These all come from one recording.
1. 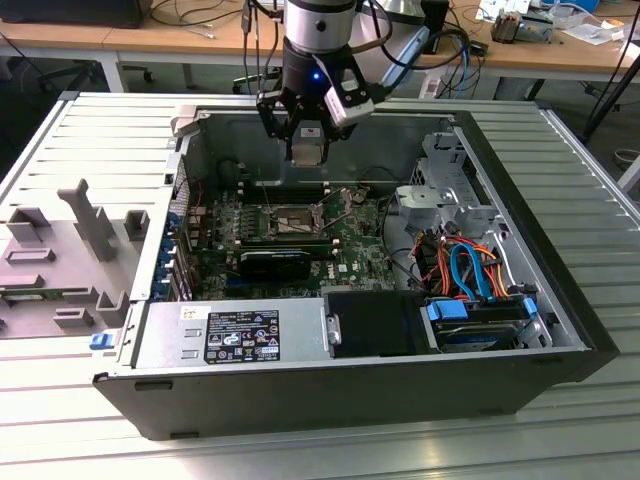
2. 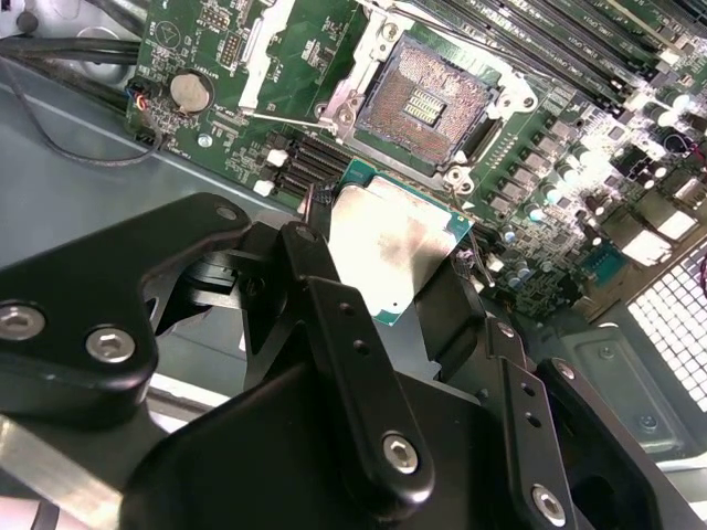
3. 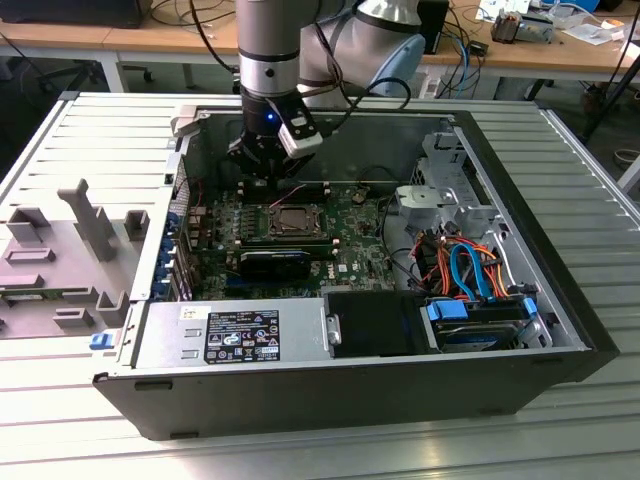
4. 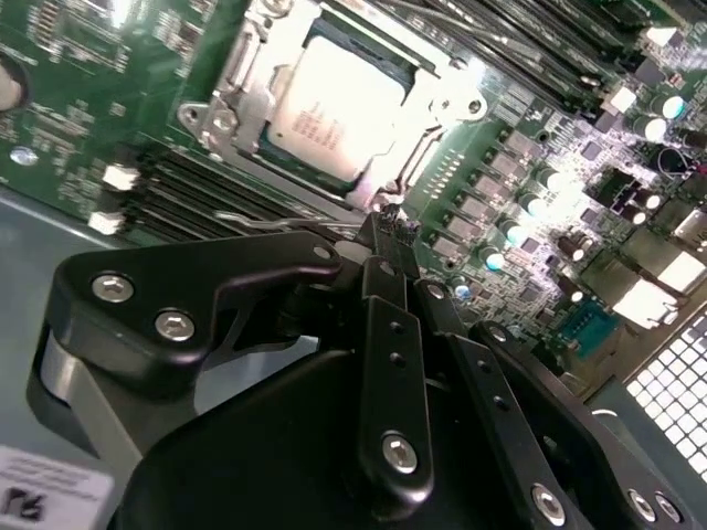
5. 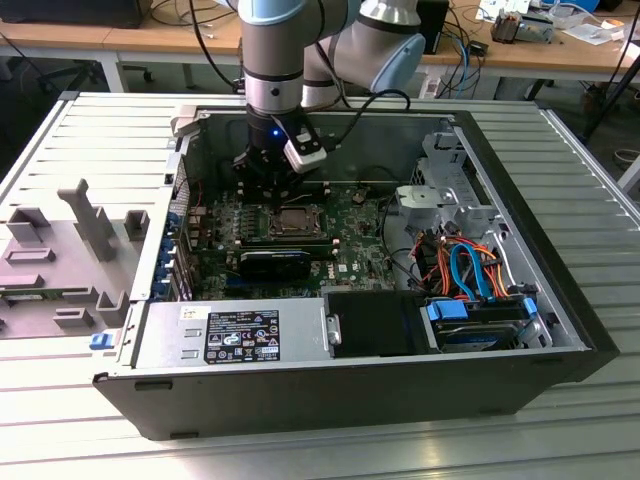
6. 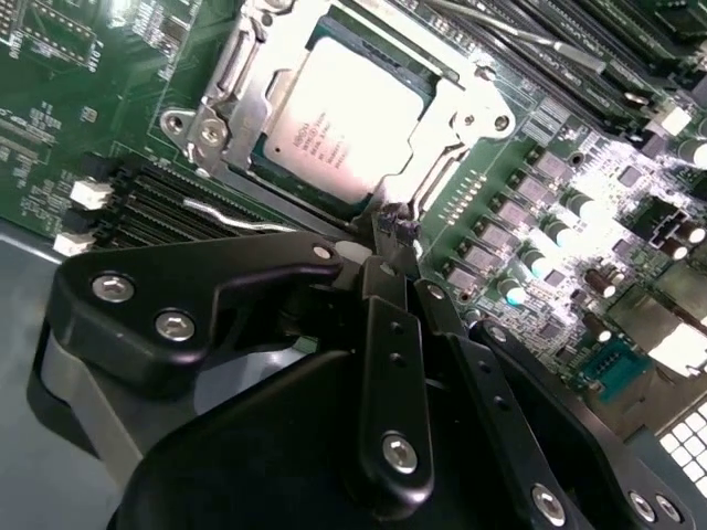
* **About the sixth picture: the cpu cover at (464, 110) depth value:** 14.1 centimetres.
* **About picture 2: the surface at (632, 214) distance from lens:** 25.5 centimetres.
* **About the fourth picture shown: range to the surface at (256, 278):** 9.4 centimetres.
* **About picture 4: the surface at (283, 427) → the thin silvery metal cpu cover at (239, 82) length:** 13.0 centimetres.
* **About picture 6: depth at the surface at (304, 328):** 11.3 centimetres.
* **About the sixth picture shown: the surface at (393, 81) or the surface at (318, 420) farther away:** The surface at (393, 81).
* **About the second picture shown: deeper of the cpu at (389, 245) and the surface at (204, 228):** The cpu at (389, 245).
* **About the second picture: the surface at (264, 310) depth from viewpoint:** 11.0 centimetres.
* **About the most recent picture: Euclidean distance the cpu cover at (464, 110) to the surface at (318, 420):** 11.0 centimetres.
